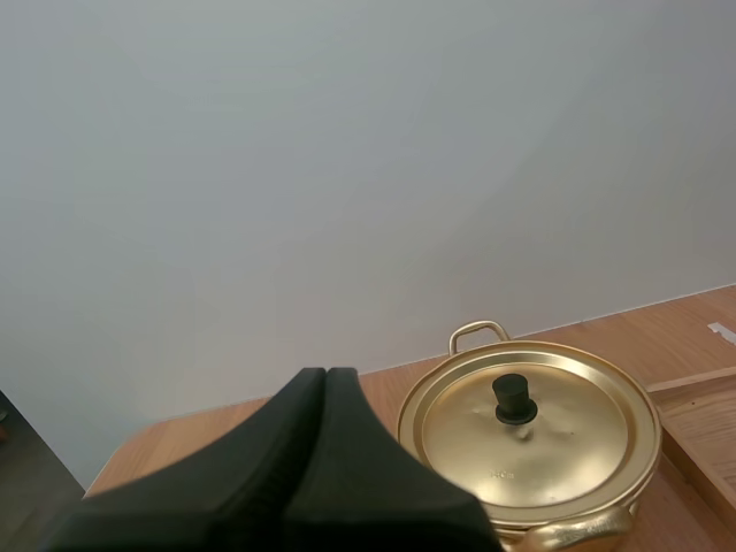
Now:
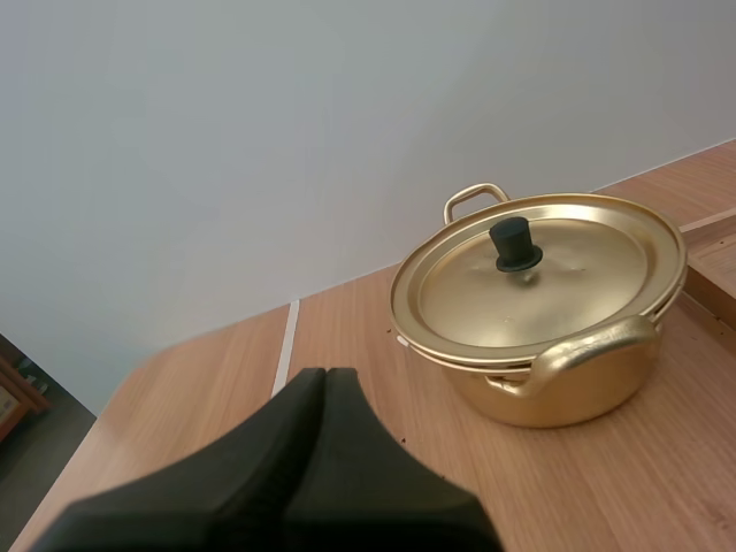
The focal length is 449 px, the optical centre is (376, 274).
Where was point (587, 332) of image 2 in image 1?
[575, 518]
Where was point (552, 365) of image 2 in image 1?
[545, 543]
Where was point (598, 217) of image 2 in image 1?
[587, 375]
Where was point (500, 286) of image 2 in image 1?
[498, 437]
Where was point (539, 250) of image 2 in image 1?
[535, 405]
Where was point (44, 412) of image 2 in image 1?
[1, 442]
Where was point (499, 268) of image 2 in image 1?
[498, 417]
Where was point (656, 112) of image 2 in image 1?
[641, 261]
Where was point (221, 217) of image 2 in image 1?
[238, 308]
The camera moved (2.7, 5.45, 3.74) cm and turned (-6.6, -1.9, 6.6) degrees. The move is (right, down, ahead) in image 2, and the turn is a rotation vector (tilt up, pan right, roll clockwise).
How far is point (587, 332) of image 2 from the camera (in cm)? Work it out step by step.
In image 1: (575, 518)
Lens distortion: small
With the camera's turn undone = (575, 518) rotated by (6.6, 1.9, -6.6) degrees = (605, 434)
Shift in y = 434 - 332 = 102 px
Pixels from centre = 434 - 274 = 160 px
Depth = (focal length * move down - pixels from centre * move ahead) / shift = (449 * 5.45 - 160 * 3.74) / 102 = (2447.05 - 598.4) / 102 = 1848.65 / 102 = 18.1 cm
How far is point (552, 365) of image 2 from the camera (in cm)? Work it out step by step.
In image 1: (545, 543)
Lens distortion: small
With the camera's turn undone = (545, 543) rotated by (6.6, 1.9, -6.6) degrees = (578, 460)
Shift in y = 460 - 365 = 95 px
Pixels from centre = 460 - 274 = 186 px
Depth = (focal length * move down - pixels from centre * move ahead) / shift = (449 * 5.45 - 186 * 3.74) / 95 = (2447.05 - 695.64) / 95 = 1751.41 / 95 = 18.4 cm
